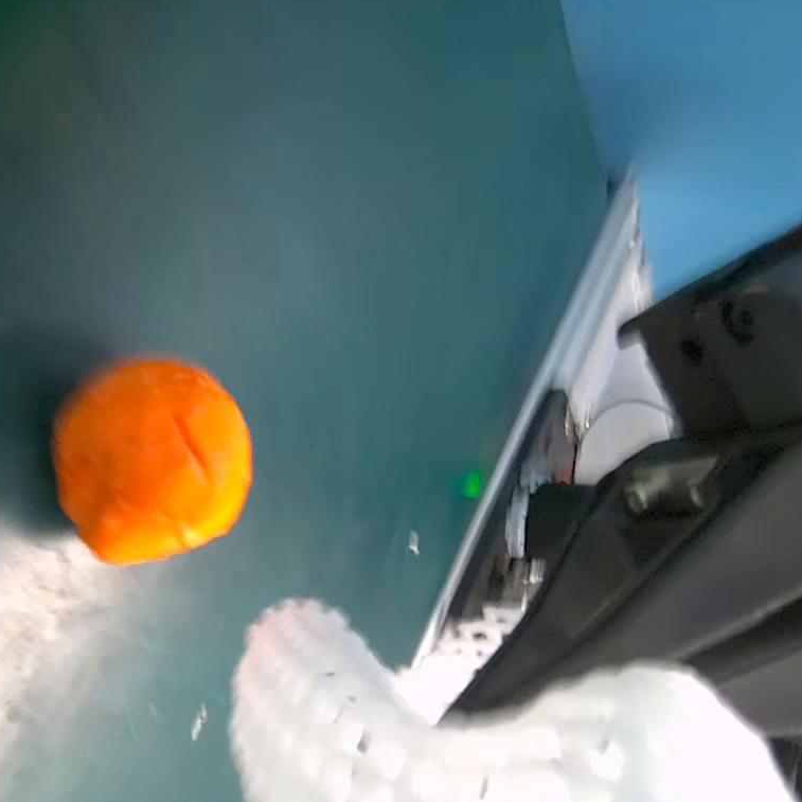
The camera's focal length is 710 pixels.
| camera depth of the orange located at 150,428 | 21.8 cm |
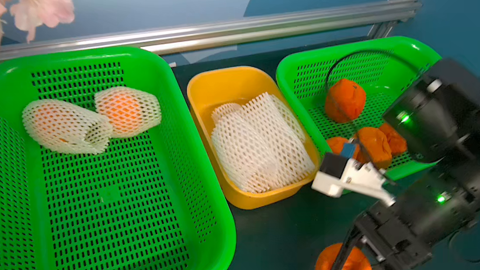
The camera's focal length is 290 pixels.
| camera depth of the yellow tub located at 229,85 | 53.5 cm |
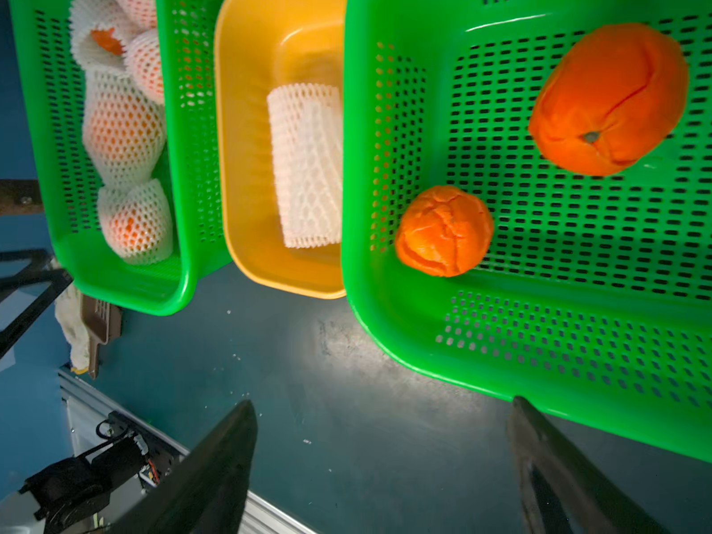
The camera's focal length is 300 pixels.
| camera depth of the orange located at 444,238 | 20.4 cm |
